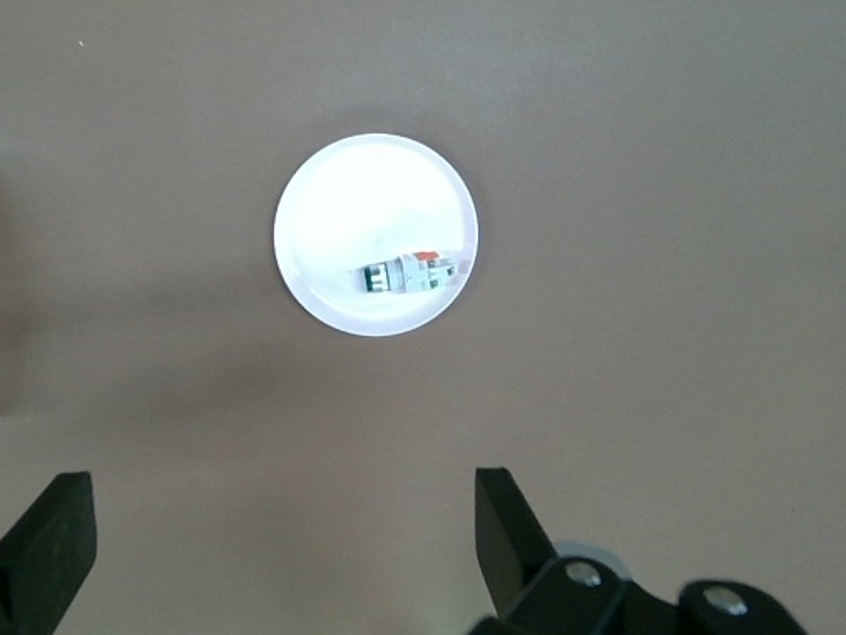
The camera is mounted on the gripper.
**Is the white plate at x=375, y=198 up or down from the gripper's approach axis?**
Up.

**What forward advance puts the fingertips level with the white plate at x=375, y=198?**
438 millimeters.

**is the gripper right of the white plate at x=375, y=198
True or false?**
False.

